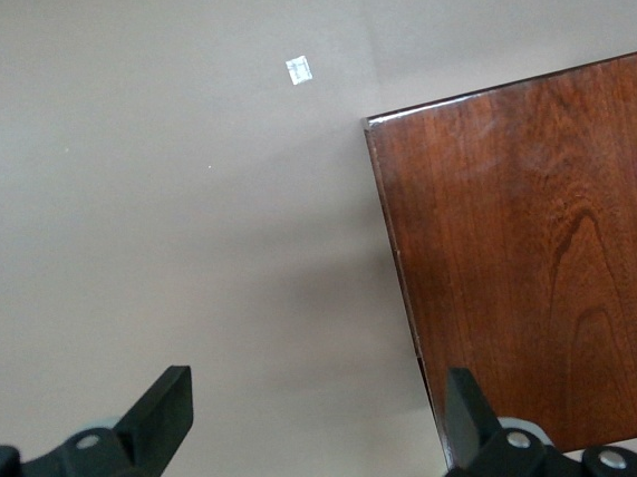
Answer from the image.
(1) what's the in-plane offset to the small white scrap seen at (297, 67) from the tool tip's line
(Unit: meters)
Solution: left by 0.050 metres and up by 0.206 metres
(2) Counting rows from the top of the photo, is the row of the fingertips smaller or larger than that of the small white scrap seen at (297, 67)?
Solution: larger
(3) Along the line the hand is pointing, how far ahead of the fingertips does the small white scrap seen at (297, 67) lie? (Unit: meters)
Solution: 0.370 metres
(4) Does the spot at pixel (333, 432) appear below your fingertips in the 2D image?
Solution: yes
